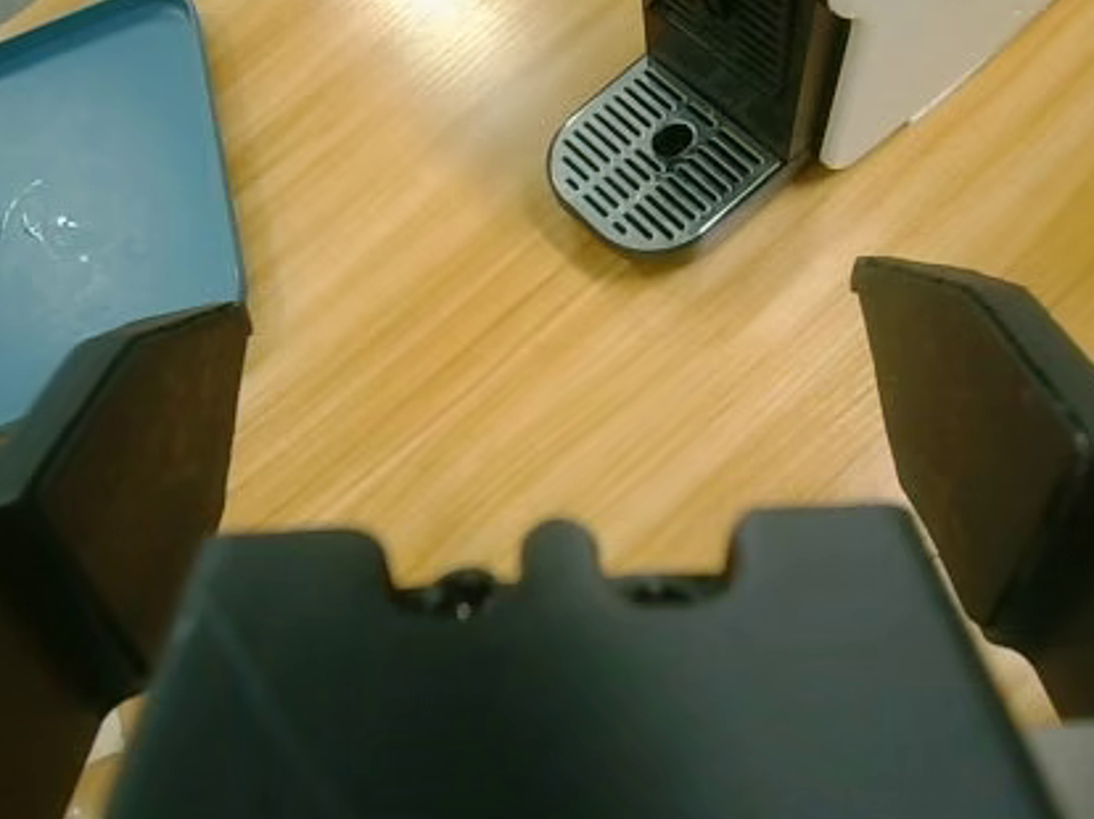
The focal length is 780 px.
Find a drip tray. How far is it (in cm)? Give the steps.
Location: (654, 167)
Edges: (593, 227), (712, 107)
Apparent span = √((712 - 593)² + (227 - 107)²) = 169 px
Real span ≈ 7.4 cm
Depth = focal length · real span / apparent span = 780 · 7.4 / 169 = 34.2 cm
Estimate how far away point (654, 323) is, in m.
0.333
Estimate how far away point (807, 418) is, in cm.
30.8
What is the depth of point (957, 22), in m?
0.296
